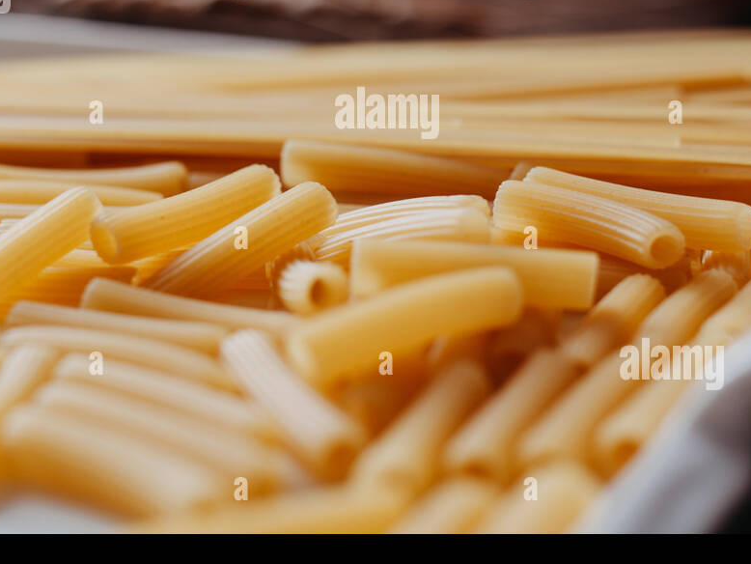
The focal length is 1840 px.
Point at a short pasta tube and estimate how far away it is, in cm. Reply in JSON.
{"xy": [587, 223], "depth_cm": 28.4}
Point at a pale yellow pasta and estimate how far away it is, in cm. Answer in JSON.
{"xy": [294, 514], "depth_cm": 22.8}
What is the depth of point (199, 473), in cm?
23.4
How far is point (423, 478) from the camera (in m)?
0.237
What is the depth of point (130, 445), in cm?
23.9
